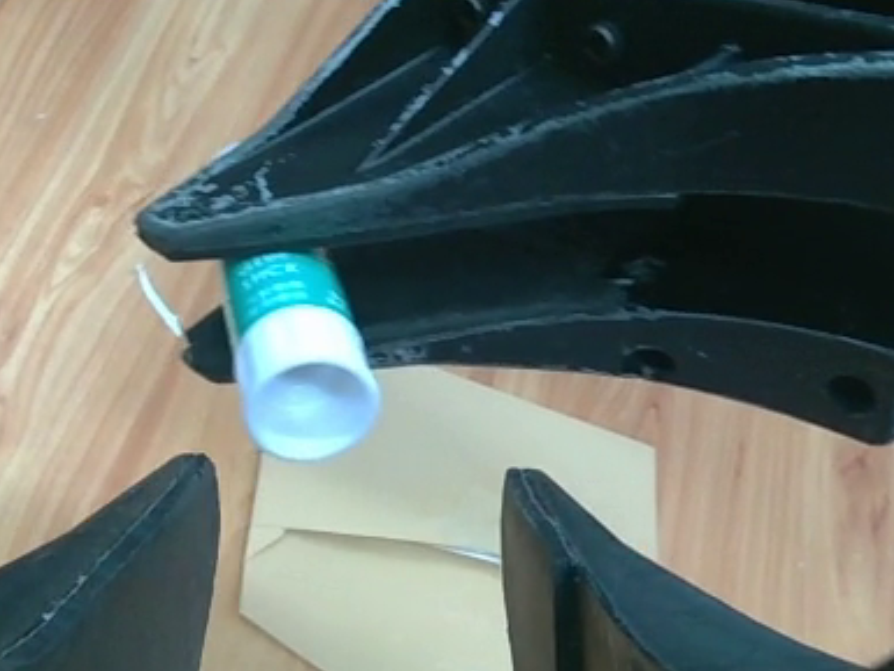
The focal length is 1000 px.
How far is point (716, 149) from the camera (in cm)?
14.0
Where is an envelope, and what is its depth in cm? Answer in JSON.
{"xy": [375, 523], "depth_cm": 42.0}
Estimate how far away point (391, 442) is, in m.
0.437
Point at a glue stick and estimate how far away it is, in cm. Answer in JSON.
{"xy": [307, 384], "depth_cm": 13.8}
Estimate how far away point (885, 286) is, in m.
0.155
